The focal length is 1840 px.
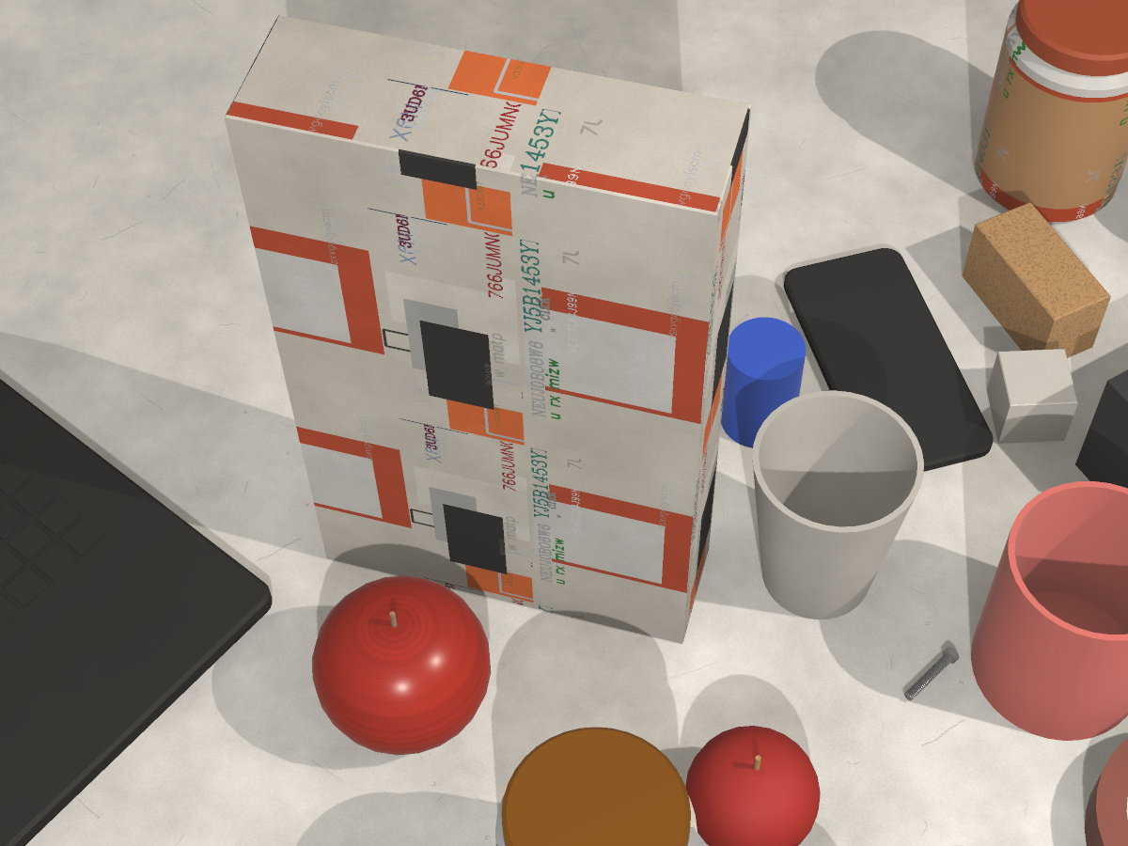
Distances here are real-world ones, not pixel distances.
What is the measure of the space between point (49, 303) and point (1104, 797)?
62.3 cm

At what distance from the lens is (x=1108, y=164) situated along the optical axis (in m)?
1.029

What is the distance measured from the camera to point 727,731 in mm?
838

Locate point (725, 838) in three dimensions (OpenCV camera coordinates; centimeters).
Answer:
(7.1, 18.4, 81.6)

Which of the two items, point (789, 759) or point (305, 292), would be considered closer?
point (305, 292)

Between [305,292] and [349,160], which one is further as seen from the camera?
[305,292]

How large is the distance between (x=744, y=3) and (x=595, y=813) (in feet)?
2.015

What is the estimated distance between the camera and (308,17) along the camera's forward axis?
1176 mm

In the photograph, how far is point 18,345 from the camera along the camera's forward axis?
1.028m

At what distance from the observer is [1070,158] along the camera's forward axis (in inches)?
40.06

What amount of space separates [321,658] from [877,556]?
0.865ft

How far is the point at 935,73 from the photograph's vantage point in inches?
44.85

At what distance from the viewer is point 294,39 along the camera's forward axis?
0.706m

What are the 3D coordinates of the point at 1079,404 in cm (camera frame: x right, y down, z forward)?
(27.8, -1.0, 99.4)

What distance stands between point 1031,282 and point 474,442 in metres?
0.344

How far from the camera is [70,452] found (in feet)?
3.186

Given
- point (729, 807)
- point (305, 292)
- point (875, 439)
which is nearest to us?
point (305, 292)

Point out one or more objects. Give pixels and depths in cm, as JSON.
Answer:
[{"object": "cylinder", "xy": [759, 375], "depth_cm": 93.2}]
